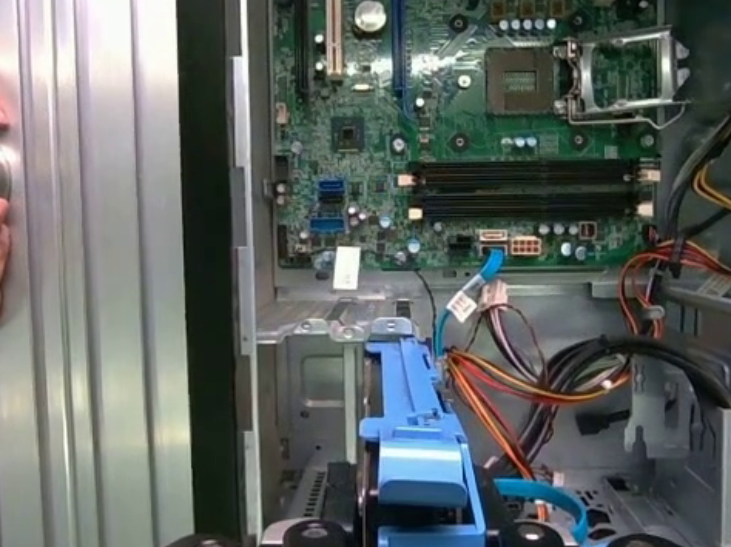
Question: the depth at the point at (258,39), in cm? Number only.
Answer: 36.6

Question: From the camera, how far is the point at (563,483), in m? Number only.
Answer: 0.409

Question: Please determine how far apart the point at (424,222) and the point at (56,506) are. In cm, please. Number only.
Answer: 33.2

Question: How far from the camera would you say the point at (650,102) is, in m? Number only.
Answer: 0.356

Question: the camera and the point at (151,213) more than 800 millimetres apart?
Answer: Nope

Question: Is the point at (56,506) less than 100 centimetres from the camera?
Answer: Yep

